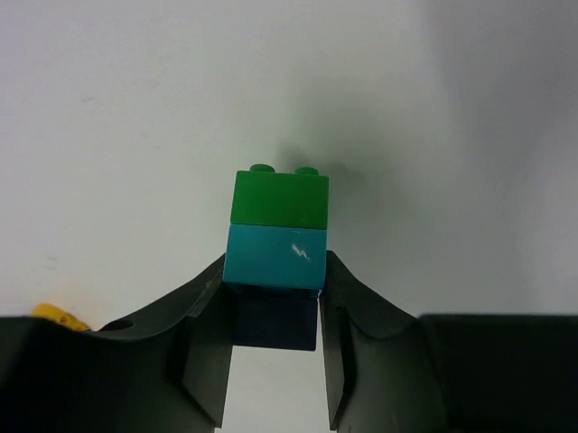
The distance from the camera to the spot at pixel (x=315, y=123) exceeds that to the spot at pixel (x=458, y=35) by 1.2 inches.
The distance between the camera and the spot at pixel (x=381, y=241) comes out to 6.7 inches.
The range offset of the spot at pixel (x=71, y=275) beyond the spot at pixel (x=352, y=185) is 4.8 inches.
